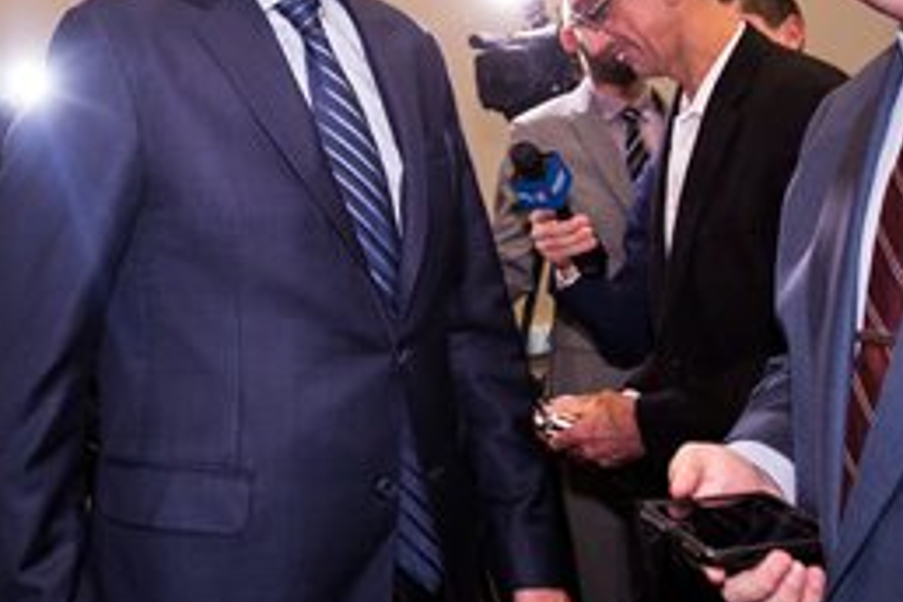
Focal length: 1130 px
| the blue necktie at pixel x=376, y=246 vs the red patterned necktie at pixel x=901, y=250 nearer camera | the red patterned necktie |
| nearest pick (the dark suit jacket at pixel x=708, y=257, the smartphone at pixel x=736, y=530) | the smartphone |
